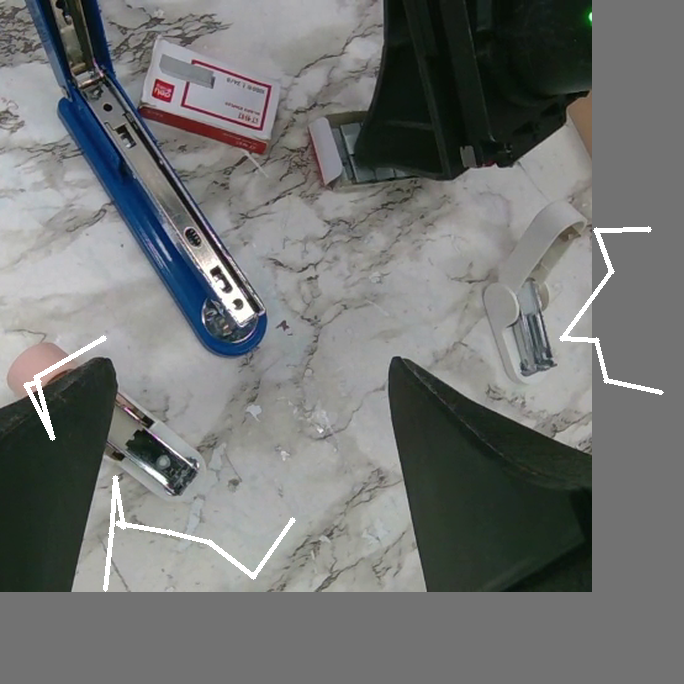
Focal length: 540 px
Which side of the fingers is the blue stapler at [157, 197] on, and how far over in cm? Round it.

left 5 cm

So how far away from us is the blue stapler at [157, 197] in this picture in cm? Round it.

approximately 25 cm

